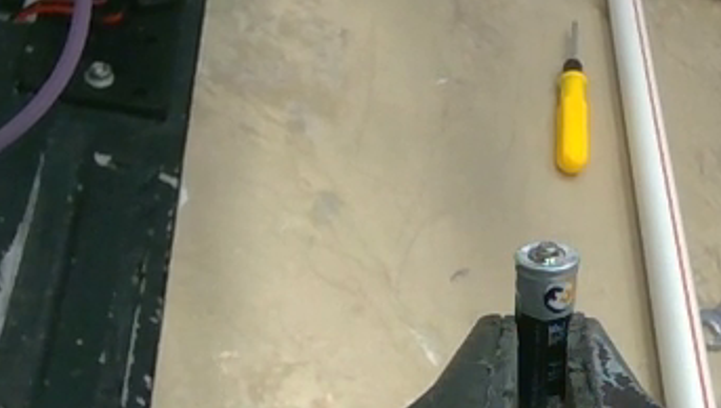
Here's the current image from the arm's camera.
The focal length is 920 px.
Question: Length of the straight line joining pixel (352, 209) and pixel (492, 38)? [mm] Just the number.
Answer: 193

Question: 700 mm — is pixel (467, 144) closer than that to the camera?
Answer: Yes

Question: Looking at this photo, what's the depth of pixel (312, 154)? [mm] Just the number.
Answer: 504

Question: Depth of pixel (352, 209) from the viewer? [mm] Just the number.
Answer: 488

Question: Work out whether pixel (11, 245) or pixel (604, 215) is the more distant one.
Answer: pixel (604, 215)

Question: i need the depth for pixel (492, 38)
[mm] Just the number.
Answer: 613

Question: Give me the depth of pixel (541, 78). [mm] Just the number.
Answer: 600

